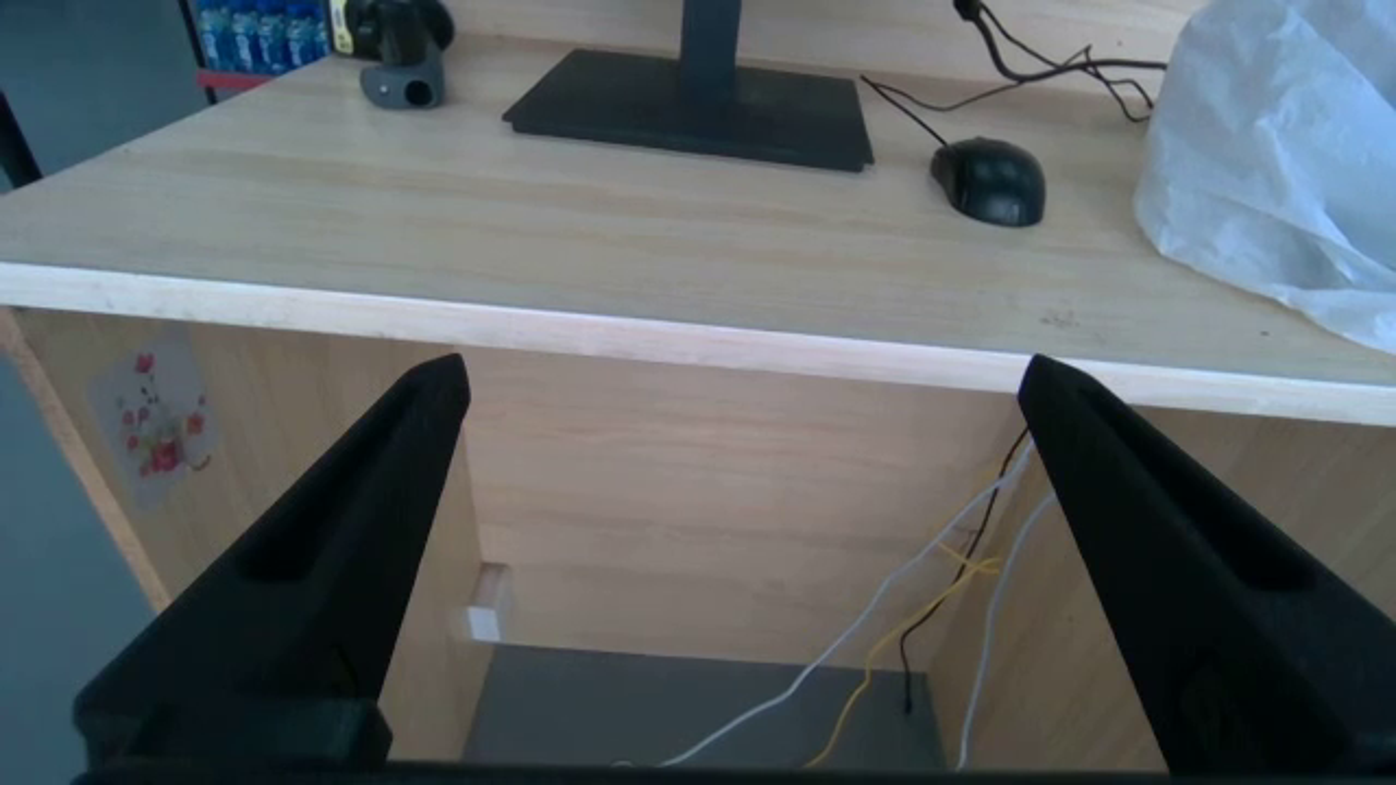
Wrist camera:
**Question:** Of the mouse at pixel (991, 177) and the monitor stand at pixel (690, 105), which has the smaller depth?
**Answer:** The mouse

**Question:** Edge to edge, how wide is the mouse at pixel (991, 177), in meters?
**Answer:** 0.053 m

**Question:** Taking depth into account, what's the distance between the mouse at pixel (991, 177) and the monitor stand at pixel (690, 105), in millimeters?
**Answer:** 196 mm

